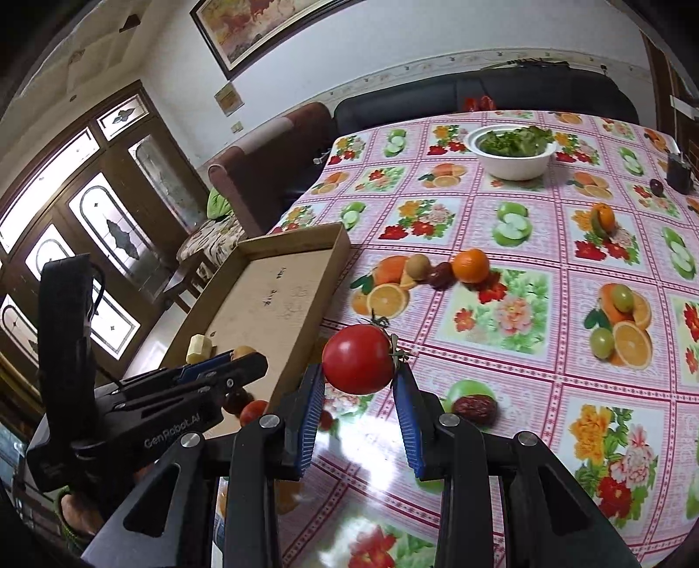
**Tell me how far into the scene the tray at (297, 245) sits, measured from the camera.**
About 38.1cm.

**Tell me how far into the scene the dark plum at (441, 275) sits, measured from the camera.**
About 24.8cm.

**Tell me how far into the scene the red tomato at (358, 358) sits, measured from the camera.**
About 11.0cm.

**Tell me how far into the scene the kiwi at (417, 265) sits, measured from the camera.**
About 26.1cm.

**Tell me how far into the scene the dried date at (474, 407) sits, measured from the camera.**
About 15.4cm.

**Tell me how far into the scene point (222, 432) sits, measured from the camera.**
About 22.2cm.

